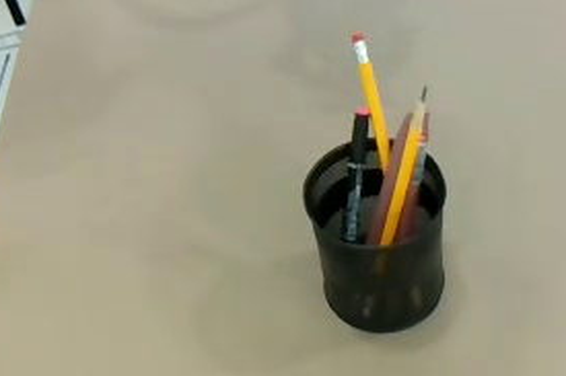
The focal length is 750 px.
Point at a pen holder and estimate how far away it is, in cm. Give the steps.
Position in the image: (383, 290)
Opposite edges: (374, 140), (374, 331)
Span in the image = 331 - 140 = 191 px
Actual span ≈ 12.1 cm
Depth = focal length * actual span / span in the image = 750 * 12.1 / 191 = 47.5 cm
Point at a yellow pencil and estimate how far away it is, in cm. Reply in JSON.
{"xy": [377, 111], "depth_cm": 43.6}
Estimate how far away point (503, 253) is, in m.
0.510
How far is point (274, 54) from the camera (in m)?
0.666
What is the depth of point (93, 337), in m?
0.500
